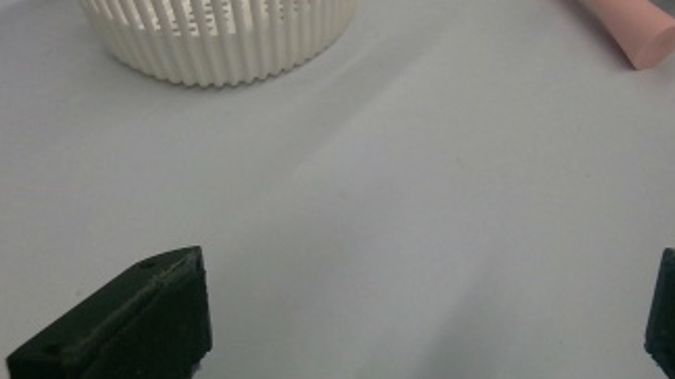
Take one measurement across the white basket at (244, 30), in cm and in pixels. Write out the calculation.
Real size: about 12.1 cm
Edge pixels: (98, 34), (340, 34)
Size in pixels = 340 - 98 = 242 px
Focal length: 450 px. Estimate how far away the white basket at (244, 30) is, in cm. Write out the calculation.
Depth = focal length * real size / size in pixels = 450 * 12.1 / 242 = 22.5 cm
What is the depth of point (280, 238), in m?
0.19
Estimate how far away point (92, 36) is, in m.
0.25
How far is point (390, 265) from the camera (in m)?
0.18
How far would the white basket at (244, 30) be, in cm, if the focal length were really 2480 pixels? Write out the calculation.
Depth = focal length * real size / size in pixels = 2480 * 12.1 / 242 = 124.0 cm
